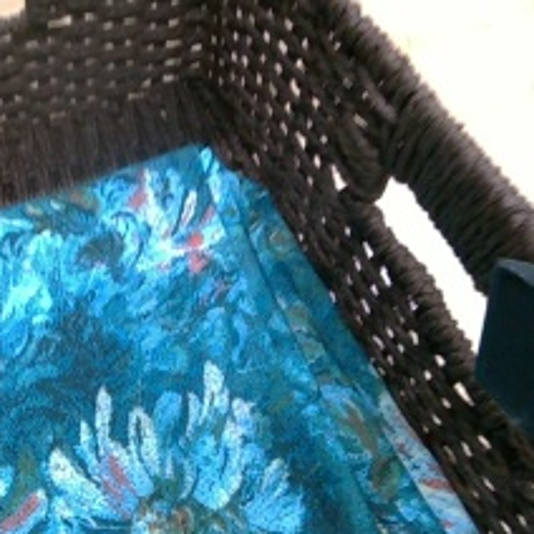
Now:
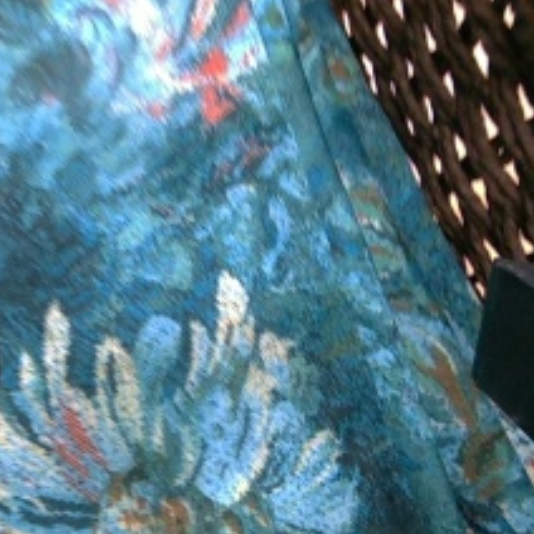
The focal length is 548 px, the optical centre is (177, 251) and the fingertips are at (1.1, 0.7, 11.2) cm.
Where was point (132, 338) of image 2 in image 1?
[151, 407]
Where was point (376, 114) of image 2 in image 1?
[304, 264]
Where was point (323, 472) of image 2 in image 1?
[278, 488]
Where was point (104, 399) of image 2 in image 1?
[134, 447]
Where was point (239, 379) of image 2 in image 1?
[220, 428]
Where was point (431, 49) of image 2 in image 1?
[323, 223]
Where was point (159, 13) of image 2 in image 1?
[163, 213]
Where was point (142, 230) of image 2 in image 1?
[156, 338]
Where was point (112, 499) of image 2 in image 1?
[140, 516]
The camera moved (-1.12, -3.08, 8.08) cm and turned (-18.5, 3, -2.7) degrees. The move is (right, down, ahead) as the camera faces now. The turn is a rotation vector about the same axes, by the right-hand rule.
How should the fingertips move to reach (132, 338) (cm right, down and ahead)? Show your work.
In image 1: (151, 407)
Lens distortion: small
Without the rotation = (151, 407) rotated by (18.5, -3, 2.7) degrees = (120, 224)
Disparity in y = 224 - 338 = -114 px
Pixels from centre = 224 - 251 = -27 px
Depth = (focal length * move down - pixels from centre * move ahead) / disparity = (548 * (-3.08) - (-27) * 8.08) / (-114) = (-1687.84 - (-218.16)) / (-114) = -1469.68 / (-114) = 12.9 cm
Right of the camera = (x - centre x) * depth / focal length = (132 - 177) * 12.9 / 548 = -1.1 cm
Down from the camera = (y - centre y) * depth / focal length = (338 - 251) * 12.9 / 548 = 2.0 cm
From the fingertips = (right, down, depth) - fingertips = (-1.1, 2.0, 12.9) - (1.1, 0.7, 11.2) = (-2.2, 1.3, 1.7) cm
Between the fingers? no
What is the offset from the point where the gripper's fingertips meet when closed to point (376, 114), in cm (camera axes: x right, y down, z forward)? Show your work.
In image 1: (304, 264)
Lens distortion: small
Without the rotation = (304, 264) rotated by (18.5, -3, 2.7) degrees = (282, 89)
Disparity in x = 282 - 376 = -94 px
Pixels from centre = 282 - 177 = 105 px
Depth = (focal length * move right - pixels from centre * move ahead) / disparity = (548 * (-1.12) - 105 * 8.08) / (-94) = (-613.76 - 848.4) / (-94) = -1462.16 / (-94) = 15.6 cm
Right of the camera = (x - centre x) * depth / focal length = (376 - 177) * 15.6 / 548 = 5.7 cm
Down from the camera = (y - centre y) * depth / focal length = (114 - 251) * 15.6 / 548 = -3.9 cm
From the fingertips = (right, down, depth) - fingertips = (5.7, -3.9, 15.6) - (1.1, 0.7, 11.2) = (4.6, -4.6, 4.4) cm
Between the fingers? no
